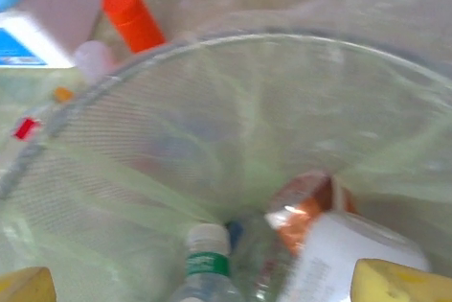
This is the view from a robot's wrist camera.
Toward the round grey lined bin at (x=125, y=125), the white orange-labelled bottle at (x=327, y=288) must move in the image in this vertical direction: up.
To reach the white orange-labelled bottle at (x=327, y=288), the round grey lined bin at (x=125, y=125) would have to move horizontally in the image, toward the right.
